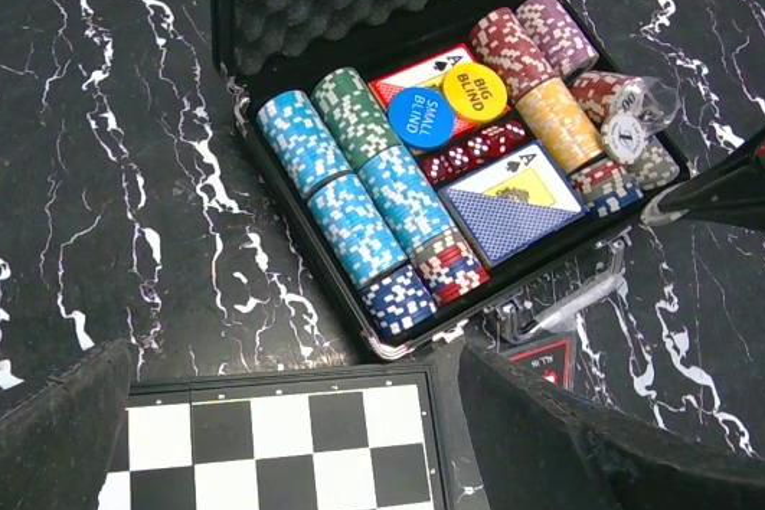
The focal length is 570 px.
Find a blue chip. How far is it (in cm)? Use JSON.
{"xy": [421, 117], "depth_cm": 40.8}
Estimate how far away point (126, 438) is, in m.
0.331
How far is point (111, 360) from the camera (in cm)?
13.6
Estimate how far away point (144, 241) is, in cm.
38.8
